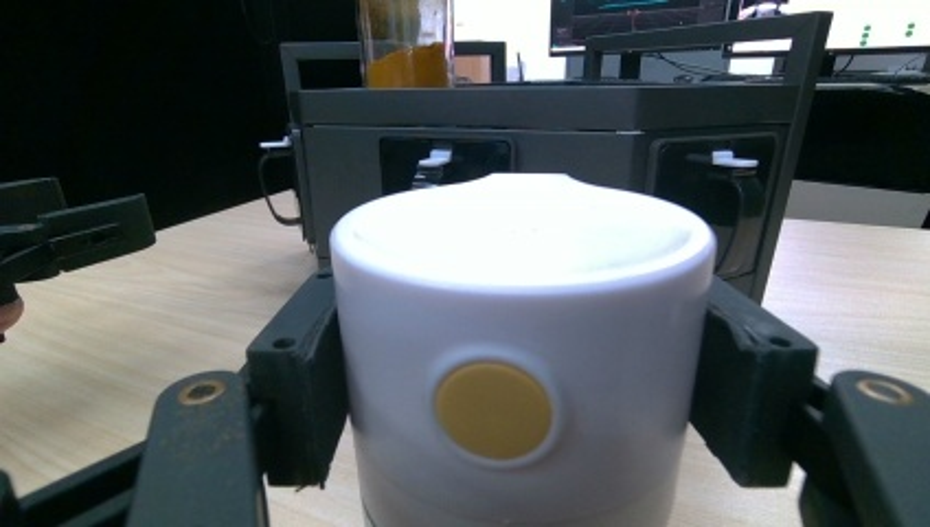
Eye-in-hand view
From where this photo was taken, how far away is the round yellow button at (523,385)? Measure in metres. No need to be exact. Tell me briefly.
The range from the camera to the round yellow button at (523,385) is 0.06 m.
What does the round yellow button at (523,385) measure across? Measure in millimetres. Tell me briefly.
The round yellow button at (523,385) measures 15 mm across.
